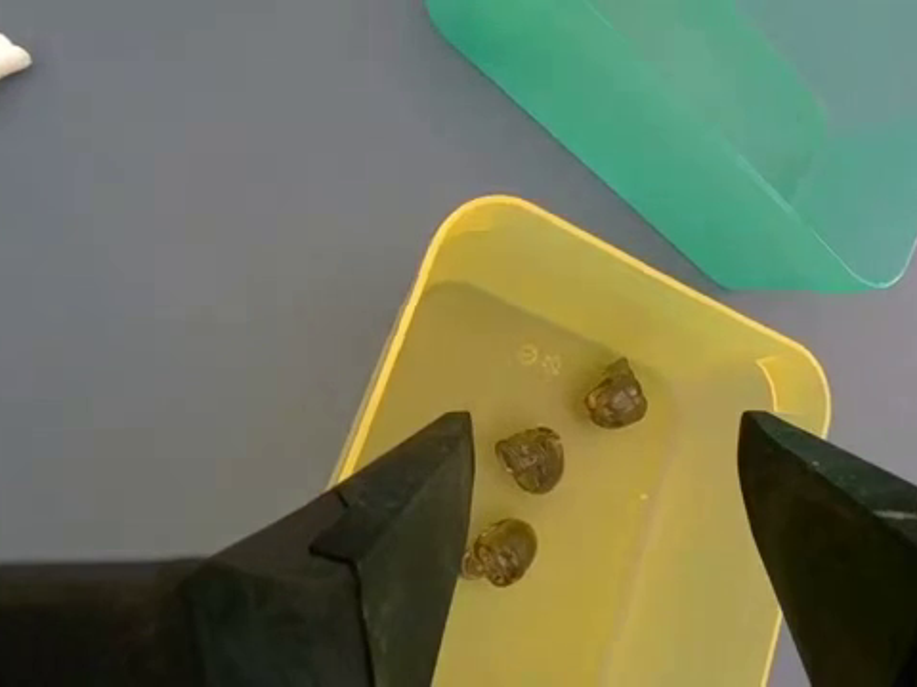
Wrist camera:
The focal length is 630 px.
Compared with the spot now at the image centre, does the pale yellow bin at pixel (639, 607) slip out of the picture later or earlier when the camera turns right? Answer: later
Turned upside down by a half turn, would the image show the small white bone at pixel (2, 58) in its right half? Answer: yes
